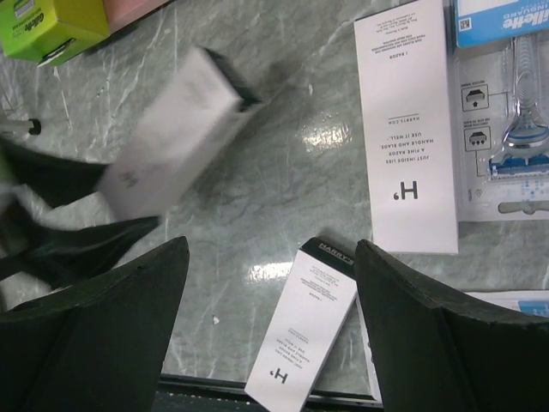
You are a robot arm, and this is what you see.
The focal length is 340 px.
Compared with the green box at x=43, y=32, the jaws are further to the right in the image.
The side of the image the white box at x=317, y=298 must move toward to reach the green box at x=43, y=32 is the left.
To place the white box at x=317, y=298 at the Gillette blister pack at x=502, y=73, the robot would have to move it horizontally to the right in the image.
Considering only the image's vertical axis, the way the white box at x=317, y=298 lies from the green box at x=43, y=32 is down.
The Gillette blister pack is the target; the vertical direction the white box at x=317, y=298 needs to travel in the image is up.
